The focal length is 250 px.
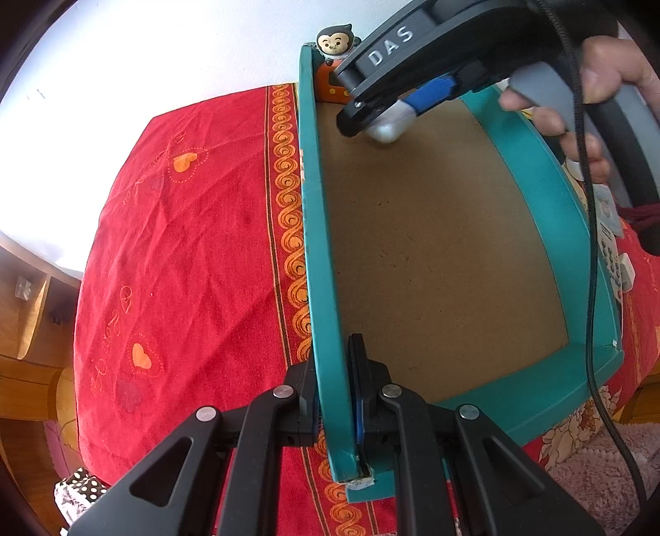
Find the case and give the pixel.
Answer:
(387,130)

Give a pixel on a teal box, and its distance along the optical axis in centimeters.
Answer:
[320, 247], 10.3 centimeters

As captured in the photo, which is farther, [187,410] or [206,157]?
[206,157]

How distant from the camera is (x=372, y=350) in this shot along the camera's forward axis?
0.158 metres

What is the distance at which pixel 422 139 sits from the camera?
0.696 feet

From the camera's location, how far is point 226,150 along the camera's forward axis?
20.1 centimetres

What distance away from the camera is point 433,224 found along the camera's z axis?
0.610 feet

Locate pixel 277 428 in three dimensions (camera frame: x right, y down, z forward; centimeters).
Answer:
(-1.6, 4.6, 6.4)

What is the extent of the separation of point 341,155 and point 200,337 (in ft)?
0.596

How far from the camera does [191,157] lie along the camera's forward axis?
0.652ft

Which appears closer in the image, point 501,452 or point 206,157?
point 501,452

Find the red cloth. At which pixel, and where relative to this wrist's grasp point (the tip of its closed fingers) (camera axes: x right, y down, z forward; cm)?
[186,247], offset (-11.0, -5.6, 3.7)

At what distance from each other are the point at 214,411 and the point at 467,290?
6.93 inches

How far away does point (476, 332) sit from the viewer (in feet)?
0.522

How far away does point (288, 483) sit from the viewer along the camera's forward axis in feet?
0.374

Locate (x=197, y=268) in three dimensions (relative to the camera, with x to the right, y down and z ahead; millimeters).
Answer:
(-95, -5, 161)

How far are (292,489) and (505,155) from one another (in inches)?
13.36

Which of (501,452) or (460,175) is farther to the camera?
(460,175)

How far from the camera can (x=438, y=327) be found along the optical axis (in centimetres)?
16.2

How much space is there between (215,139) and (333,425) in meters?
0.258

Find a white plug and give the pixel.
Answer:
[625, 269]
